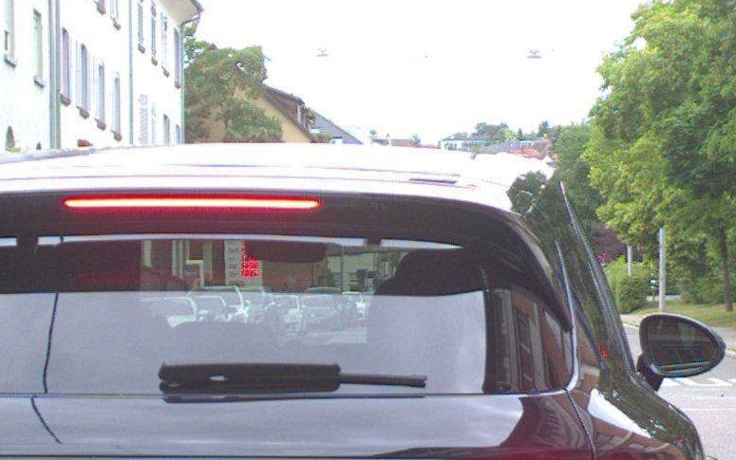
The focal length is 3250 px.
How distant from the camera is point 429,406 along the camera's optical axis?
5398 millimetres

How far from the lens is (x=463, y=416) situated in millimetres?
5246

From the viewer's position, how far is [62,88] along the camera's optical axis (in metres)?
74.3

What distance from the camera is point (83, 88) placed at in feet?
254

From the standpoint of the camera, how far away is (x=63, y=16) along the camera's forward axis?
245 ft

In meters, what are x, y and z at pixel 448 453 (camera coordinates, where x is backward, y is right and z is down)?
(-5.32, 0.13, 0.36)

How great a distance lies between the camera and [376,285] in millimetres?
5347

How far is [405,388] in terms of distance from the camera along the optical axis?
5.37m

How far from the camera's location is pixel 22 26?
69.1 m

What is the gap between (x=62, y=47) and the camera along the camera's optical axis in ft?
244
